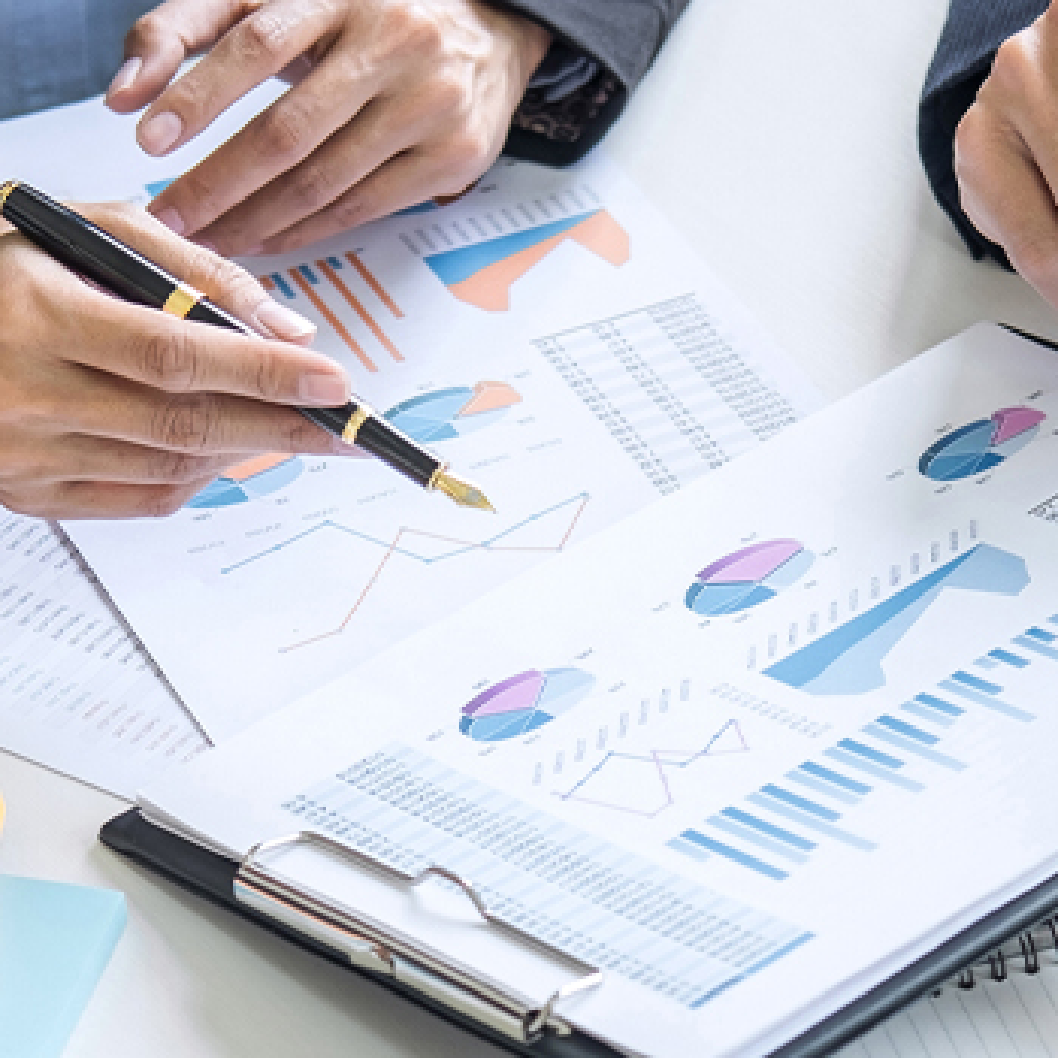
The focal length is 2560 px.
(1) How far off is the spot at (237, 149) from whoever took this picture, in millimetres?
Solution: 761 millimetres
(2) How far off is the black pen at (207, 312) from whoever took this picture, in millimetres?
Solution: 632 millimetres
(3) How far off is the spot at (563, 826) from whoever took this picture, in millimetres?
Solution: 548 millimetres
